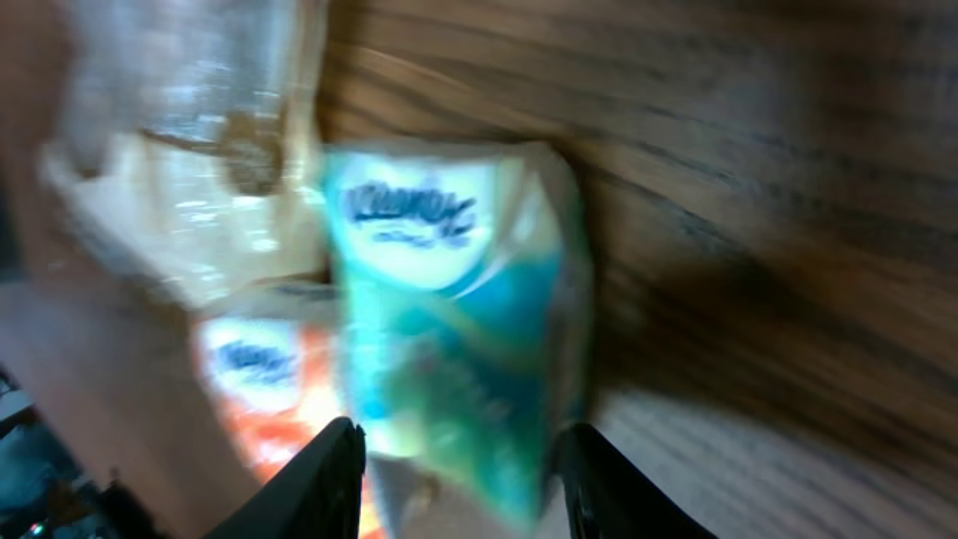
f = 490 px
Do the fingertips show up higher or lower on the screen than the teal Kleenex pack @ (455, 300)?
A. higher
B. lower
B
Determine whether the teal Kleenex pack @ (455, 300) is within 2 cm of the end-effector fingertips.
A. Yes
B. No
B
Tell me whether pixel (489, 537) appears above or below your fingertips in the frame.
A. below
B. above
A
